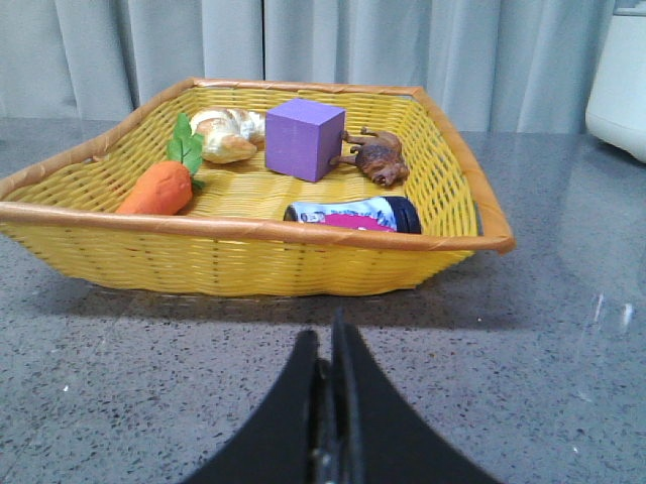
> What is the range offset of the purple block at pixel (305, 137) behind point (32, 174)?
6.0 inches
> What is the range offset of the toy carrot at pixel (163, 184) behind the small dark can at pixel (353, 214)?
3.3 inches
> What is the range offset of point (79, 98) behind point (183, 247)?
19.2 inches
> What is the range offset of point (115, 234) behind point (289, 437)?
7.2 inches
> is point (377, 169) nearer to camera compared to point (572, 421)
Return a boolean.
false
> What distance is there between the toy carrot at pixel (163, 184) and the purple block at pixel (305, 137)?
5.7 inches
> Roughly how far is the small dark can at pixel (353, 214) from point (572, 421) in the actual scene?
6.0 inches
